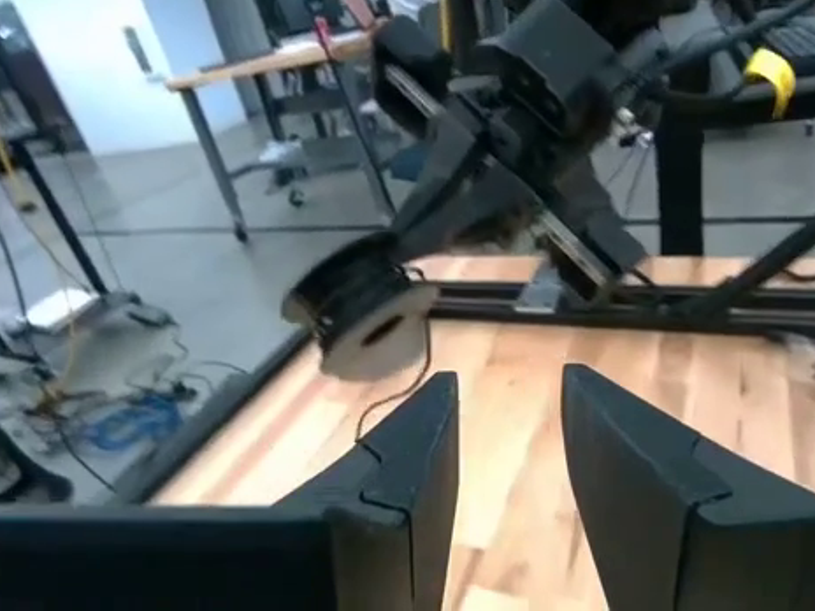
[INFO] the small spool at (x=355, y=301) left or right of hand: Left.
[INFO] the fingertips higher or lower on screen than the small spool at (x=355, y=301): Lower.
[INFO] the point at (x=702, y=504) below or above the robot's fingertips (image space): Below.
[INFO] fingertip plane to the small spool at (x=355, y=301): 0.16 meters.
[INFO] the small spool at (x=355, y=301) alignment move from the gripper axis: 0.06 meters to the left, 0.04 meters down.
